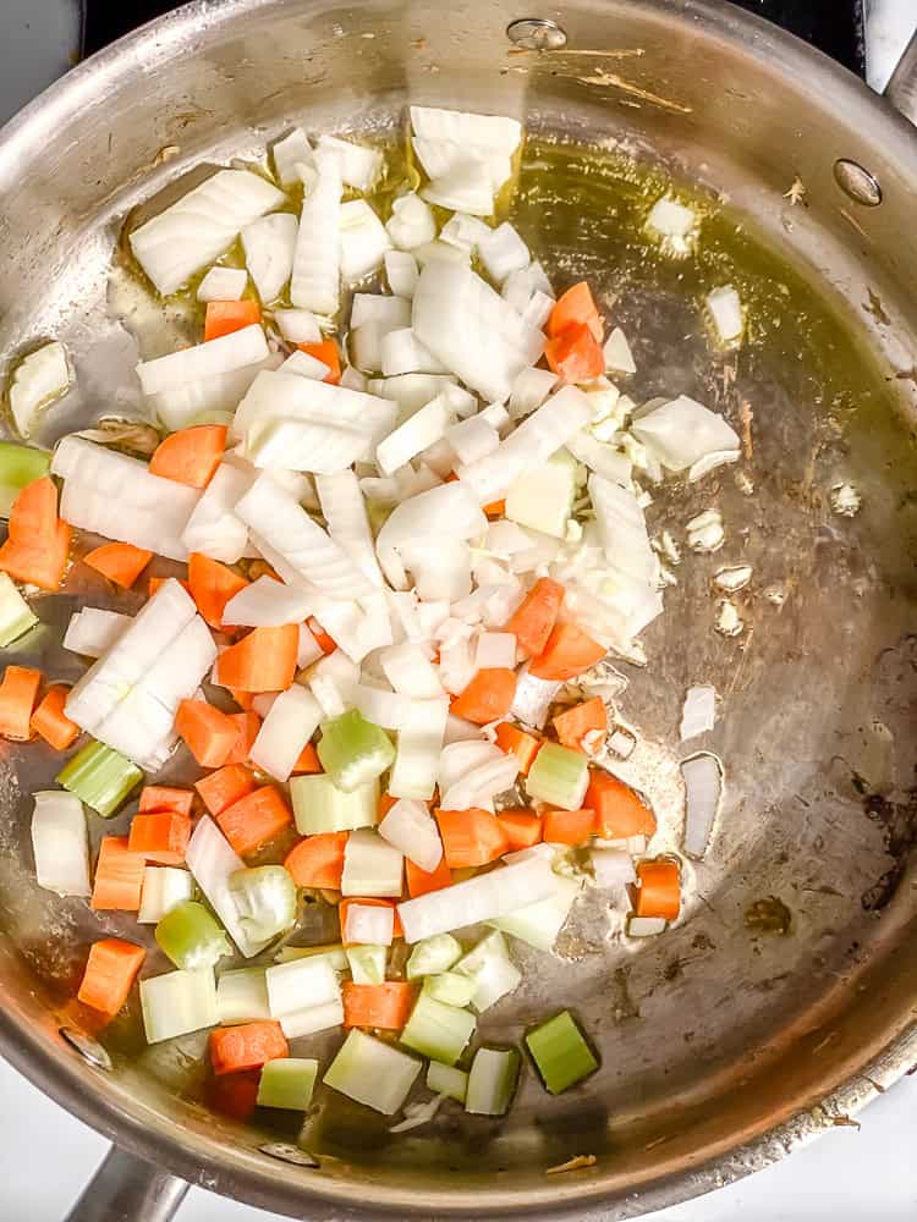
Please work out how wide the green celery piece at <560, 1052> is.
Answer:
0.015 m
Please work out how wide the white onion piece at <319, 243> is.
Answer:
0.012 m
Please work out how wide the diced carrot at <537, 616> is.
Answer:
0.011 m
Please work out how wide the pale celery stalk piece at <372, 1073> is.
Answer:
0.017 m
